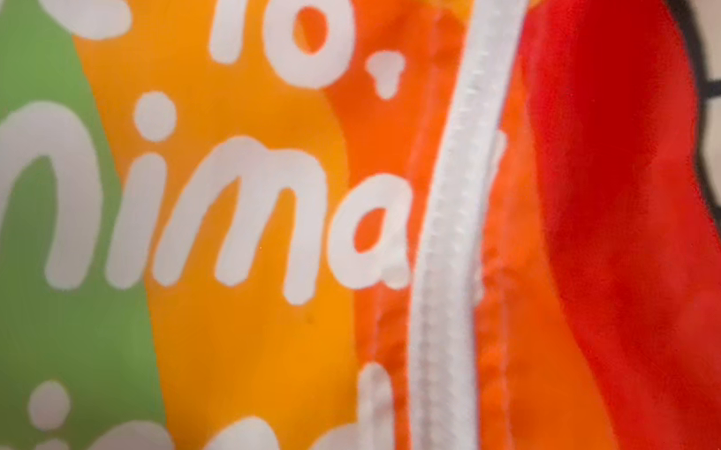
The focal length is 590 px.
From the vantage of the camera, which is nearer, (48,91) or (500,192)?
(48,91)

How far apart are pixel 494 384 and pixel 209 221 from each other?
63 mm

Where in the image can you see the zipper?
(460, 254)

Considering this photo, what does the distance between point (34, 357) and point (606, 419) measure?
0.342 ft

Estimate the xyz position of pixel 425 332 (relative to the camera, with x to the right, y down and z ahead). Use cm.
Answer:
(1.1, 1.9, 11.9)

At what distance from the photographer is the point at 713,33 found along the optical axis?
123 mm

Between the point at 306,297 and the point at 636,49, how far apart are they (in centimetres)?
7.4

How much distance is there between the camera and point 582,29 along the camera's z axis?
0.122 m

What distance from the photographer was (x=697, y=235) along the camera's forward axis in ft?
0.402

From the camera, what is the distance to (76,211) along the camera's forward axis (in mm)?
84

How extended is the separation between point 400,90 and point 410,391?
0.053 metres

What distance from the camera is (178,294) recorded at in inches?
3.76

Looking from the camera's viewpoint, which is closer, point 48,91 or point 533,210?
point 48,91

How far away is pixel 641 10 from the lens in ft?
0.402

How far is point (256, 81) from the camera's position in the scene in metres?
0.099

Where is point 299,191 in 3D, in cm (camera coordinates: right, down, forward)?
(-1.1, -0.5, 10.5)

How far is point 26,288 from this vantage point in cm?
7.9
